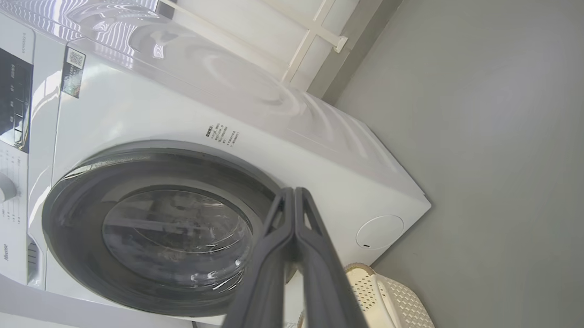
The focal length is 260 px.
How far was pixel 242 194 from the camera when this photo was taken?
17.23 inches

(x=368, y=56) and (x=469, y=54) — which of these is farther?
(x=368, y=56)

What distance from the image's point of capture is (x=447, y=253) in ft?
1.67

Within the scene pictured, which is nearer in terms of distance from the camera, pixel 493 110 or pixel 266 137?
pixel 266 137

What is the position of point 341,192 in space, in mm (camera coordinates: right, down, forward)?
(92, 53, 491)

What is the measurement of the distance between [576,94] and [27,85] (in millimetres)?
819

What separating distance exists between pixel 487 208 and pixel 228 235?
0.49 m

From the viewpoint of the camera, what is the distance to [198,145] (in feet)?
1.32

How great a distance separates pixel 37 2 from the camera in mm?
341

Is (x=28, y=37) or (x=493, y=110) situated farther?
(x=493, y=110)

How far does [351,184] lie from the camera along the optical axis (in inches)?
18.97

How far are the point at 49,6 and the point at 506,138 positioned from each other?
0.78m

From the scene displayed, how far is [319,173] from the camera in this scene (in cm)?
45.9

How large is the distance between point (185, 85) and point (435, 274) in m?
0.56

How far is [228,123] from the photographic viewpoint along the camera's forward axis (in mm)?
390

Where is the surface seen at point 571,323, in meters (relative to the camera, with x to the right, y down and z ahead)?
(0.347, 0.199, 0.316)

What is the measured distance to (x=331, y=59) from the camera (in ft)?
3.74
